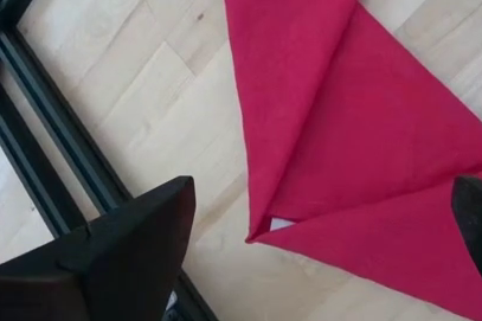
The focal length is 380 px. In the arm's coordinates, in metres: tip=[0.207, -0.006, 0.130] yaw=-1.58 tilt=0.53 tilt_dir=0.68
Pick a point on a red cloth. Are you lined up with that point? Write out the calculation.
Red cloth: pixel (364, 136)
Going straight down, the gripper lands at: (387, 170)
Gap right in the image ≈ -0.015 m
Gap up in the image ≈ 0.022 m
Image right, in the arm's axes = (cos(yaw), sin(yaw)) = (cos(-1.58), sin(-1.58)) = (-0.009, -1.000)
Image up, in the arm's axes = (-sin(yaw), cos(yaw)) = (1.000, -0.009)
Move = gap right × image right + gap up × image up = -0.015 × (-0.009, -1.000) + 0.022 × (1.000, -0.009) = (0.022, 0.015) m
Target = tip + move = (0.207, -0.006) + (0.022, 0.015) = (0.229, 0.009) m
Length of the move = √(0.022² + 0.015²) = 0.027 m
Lined up (within 0.02 m)? 0.027 ≥ 0.02, so no
